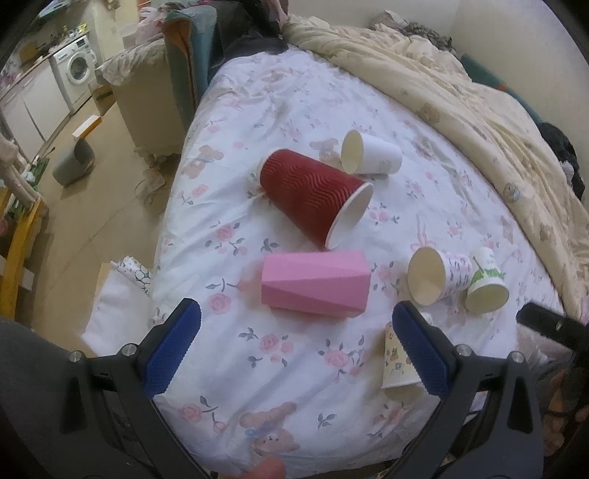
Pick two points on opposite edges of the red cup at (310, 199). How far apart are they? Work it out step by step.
Physical span ≈ 13.7 cm
Opposite edges: (258, 177), (359, 220)
Span in the image = √((359 - 258)² + (220 - 177)²) = 110 px
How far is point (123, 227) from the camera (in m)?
0.754
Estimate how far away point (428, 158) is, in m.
0.406
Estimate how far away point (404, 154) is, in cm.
39.6
